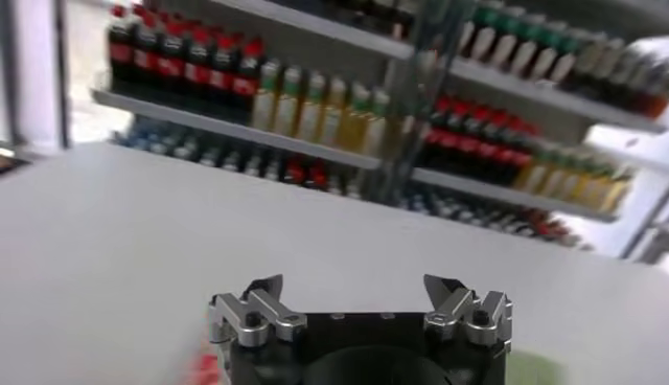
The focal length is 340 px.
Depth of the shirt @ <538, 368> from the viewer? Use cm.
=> 38.0 cm from the camera.
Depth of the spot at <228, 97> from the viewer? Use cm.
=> 105.0 cm from the camera.
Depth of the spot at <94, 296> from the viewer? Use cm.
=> 30.5 cm from the camera.
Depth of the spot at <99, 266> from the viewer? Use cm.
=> 33.7 cm from the camera.
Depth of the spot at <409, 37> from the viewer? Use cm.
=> 104.5 cm from the camera.
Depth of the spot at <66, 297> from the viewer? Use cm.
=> 29.6 cm from the camera.
